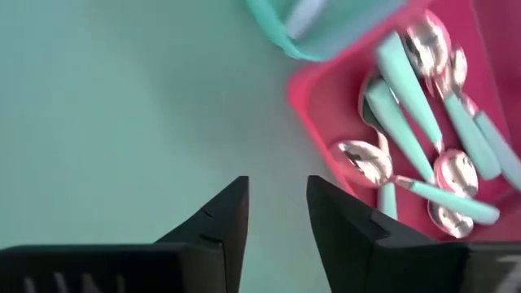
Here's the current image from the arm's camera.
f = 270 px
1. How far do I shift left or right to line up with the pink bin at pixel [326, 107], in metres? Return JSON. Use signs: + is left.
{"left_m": -0.044}
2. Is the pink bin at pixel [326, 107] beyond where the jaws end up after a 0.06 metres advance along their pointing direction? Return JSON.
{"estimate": true}
